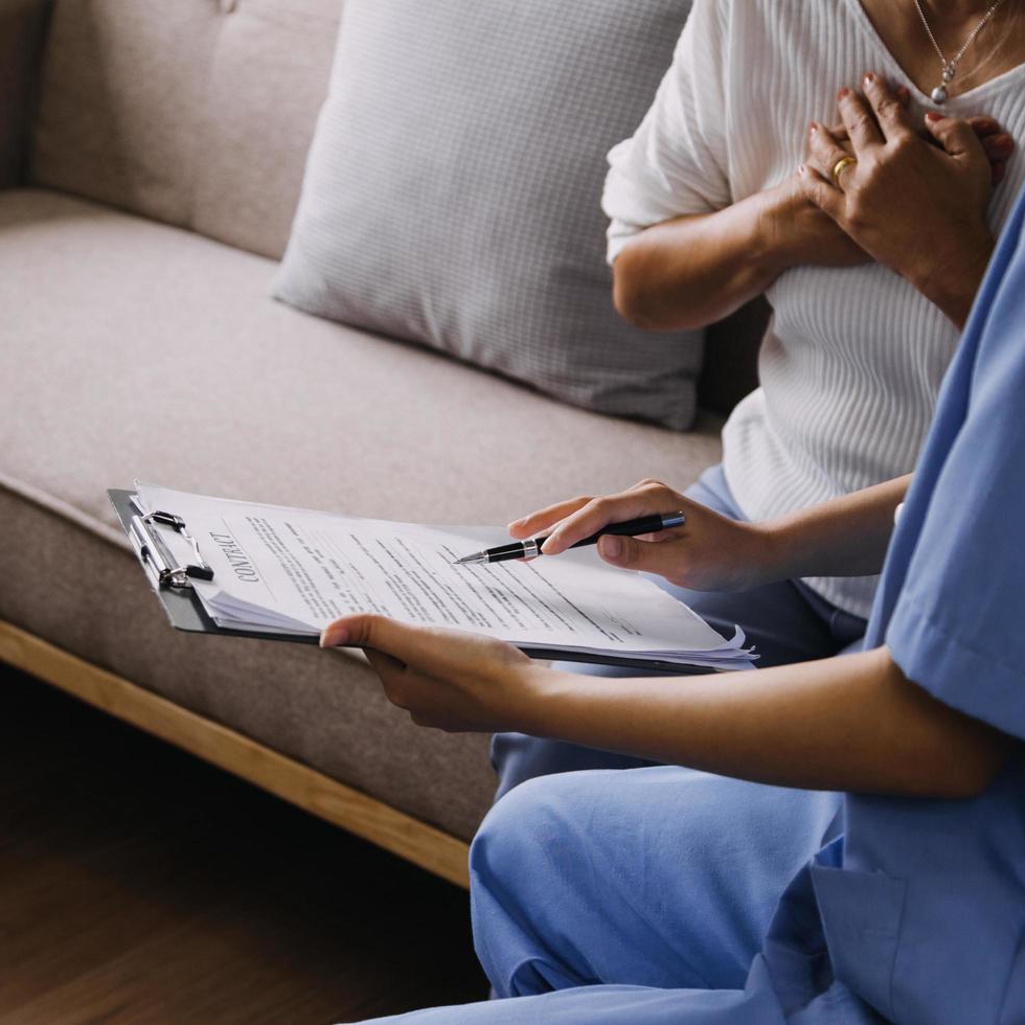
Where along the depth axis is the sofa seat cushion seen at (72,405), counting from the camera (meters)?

1.90m from the camera.

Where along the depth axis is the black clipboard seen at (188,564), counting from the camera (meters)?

1.21m from the camera.

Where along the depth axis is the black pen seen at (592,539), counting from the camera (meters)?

1.35m from the camera.

